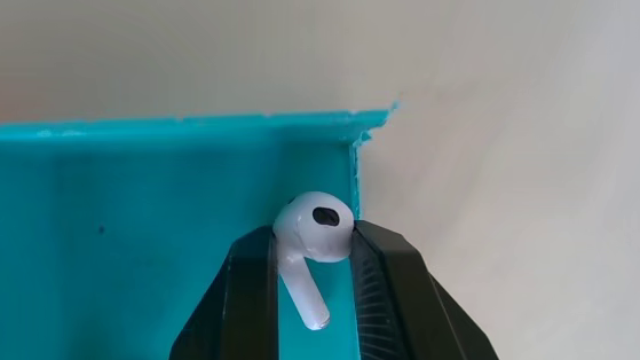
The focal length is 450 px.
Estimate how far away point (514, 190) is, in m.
0.12
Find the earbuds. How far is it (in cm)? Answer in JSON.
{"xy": [311, 234], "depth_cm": 9.5}
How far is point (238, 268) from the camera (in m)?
0.07
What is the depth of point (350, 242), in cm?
9.4
